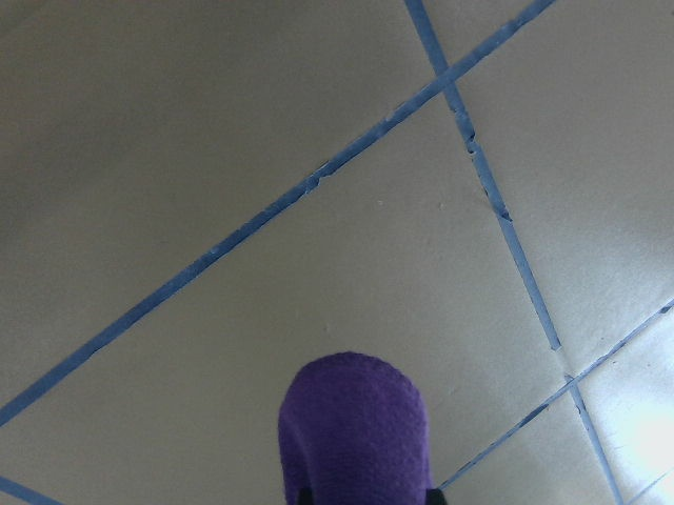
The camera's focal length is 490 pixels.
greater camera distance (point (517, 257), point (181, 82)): point (517, 257)
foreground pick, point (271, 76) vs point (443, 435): point (271, 76)
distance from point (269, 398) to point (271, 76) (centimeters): 24.1
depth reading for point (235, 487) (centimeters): 41.6
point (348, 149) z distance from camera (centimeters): 31.5
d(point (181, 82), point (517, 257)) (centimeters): 30.2
